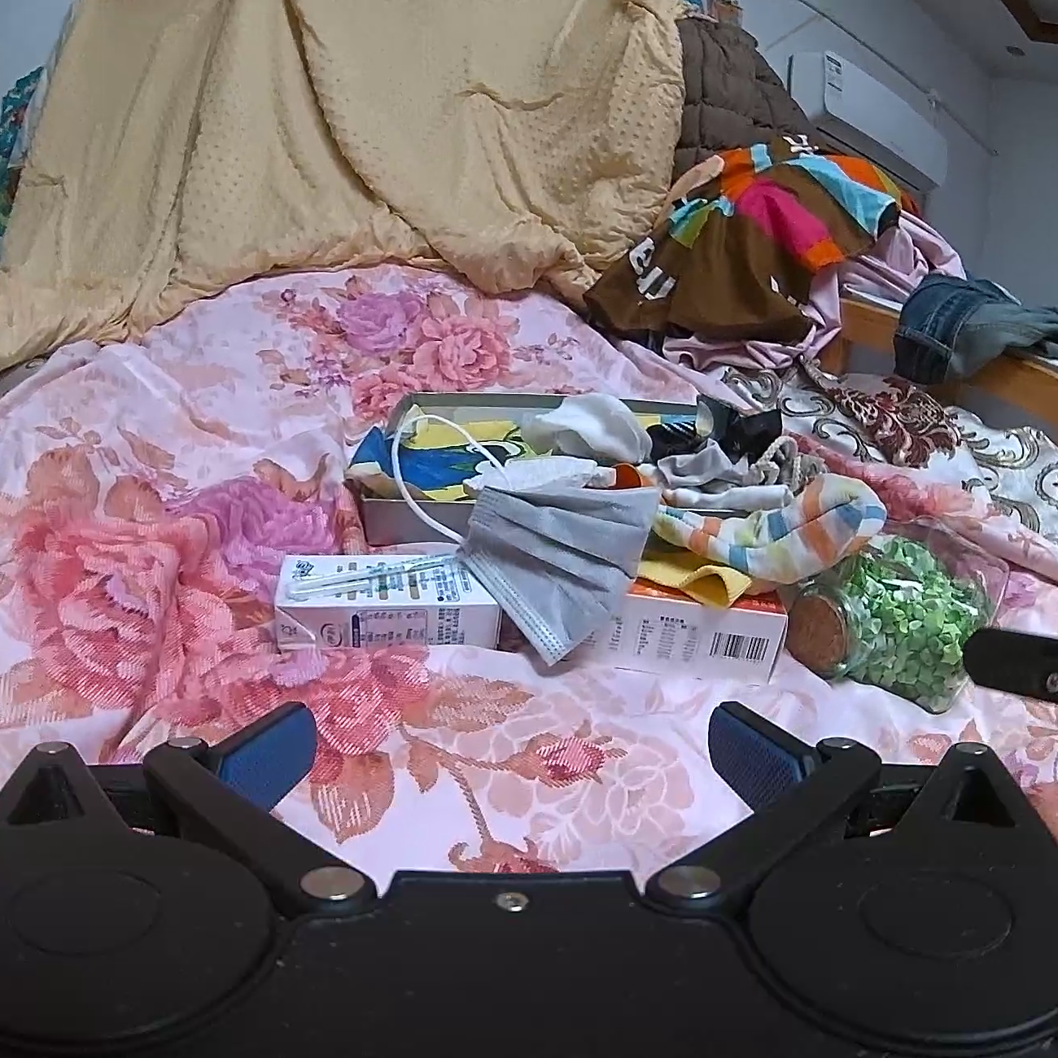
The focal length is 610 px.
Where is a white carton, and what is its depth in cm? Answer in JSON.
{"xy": [384, 611], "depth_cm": 28.4}
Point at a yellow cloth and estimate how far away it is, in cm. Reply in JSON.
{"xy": [693, 583], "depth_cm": 30.0}
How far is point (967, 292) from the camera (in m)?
0.514
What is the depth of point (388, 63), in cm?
81.6
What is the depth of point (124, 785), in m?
0.080
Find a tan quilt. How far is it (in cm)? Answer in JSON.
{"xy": [343, 163], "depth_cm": 80.8}
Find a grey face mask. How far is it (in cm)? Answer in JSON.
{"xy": [555, 562], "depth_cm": 28.6}
